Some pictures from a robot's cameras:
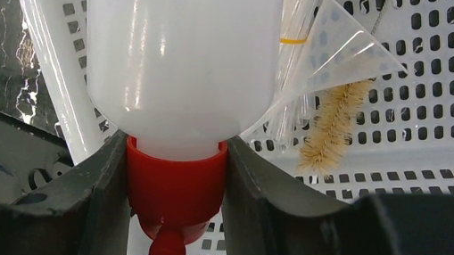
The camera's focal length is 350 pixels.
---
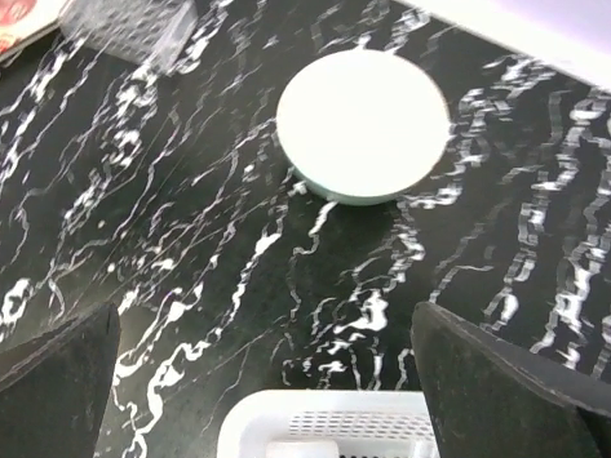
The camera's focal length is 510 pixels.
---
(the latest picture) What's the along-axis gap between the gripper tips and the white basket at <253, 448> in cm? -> 4.5 centimeters.
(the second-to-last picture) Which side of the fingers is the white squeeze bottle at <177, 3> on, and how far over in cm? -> 0.1 centimeters to the right.
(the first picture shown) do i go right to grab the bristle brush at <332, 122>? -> Yes.
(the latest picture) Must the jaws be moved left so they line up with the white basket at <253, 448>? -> Yes.
